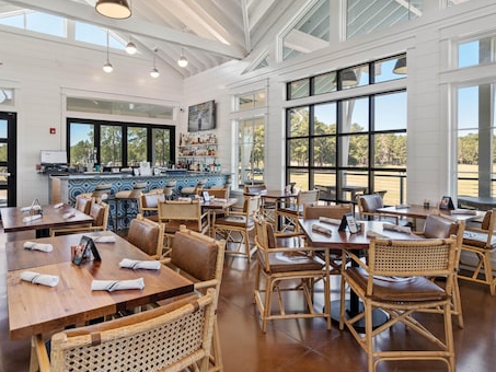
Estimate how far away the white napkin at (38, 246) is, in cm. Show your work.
Endpoints: (23, 245), (53, 248)
Real size ~ 20.9 cm
Apparent size = sqrt((53 - 23)**2 + (248 - 245)**2) = 30 px
Focal length ~ 330 px
Depth = focal length * real size / apparent size = 330 * 20.9 / 30 = 229.9 cm
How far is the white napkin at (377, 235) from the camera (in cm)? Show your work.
Endpoints: (366, 233), (388, 239)
Real size ~ 19.0 cm
Apparent size = sqrt((388 - 366)**2 + (239 - 233)**2) = 23 px
Depth = focal length * real size / apparent size = 330 * 19.0 / 23 = 272.6 cm
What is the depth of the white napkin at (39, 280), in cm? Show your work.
Endpoints: (19, 275), (59, 282)
Real size ~ 20.5 cm
Apparent size = sqrt((59 - 19)**2 + (282 - 275)**2) = 41 px
Depth = focal length * real size / apparent size = 330 * 20.5 / 41 = 165.0 cm
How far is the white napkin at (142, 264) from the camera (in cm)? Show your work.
Endpoints: (119, 263), (161, 266)
Real size ~ 24.6 cm
Apparent size = sqrt((161 - 119)**2 + (266 - 263)**2) = 42 px
Depth = focal length * real size / apparent size = 330 * 24.6 / 42 = 193.3 cm
